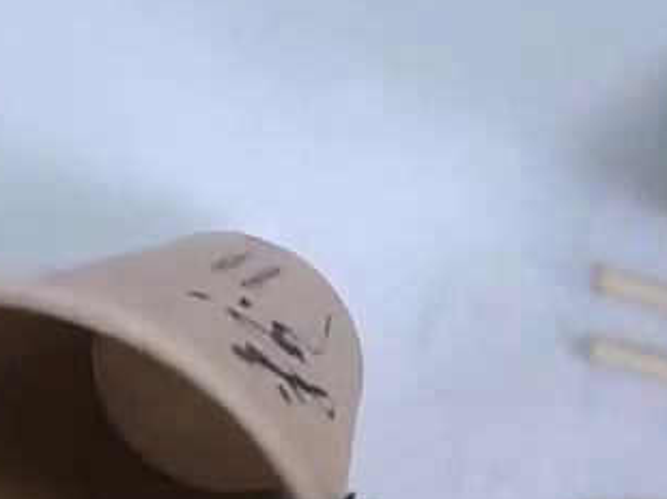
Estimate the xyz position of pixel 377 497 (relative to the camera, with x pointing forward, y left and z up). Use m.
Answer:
(0.213, -0.010, -0.055)

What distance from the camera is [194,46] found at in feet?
0.720

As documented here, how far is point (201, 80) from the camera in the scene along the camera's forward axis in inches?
8.64

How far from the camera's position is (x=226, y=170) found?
219mm

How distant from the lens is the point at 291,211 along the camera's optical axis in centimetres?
21.6

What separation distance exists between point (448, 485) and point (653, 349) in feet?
0.174

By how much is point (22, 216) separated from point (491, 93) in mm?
109

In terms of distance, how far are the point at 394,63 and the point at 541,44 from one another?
31 mm

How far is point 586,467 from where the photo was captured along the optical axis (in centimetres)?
20.5

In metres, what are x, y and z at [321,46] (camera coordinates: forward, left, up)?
(0.215, 0.002, 0.043)

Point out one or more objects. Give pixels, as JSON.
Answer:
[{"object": "paper cup", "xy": [20, 463]}]

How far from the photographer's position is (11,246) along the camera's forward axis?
228 mm

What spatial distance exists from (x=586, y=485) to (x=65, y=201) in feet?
0.434

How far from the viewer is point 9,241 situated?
0.228 m

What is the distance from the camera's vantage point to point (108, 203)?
22.3cm
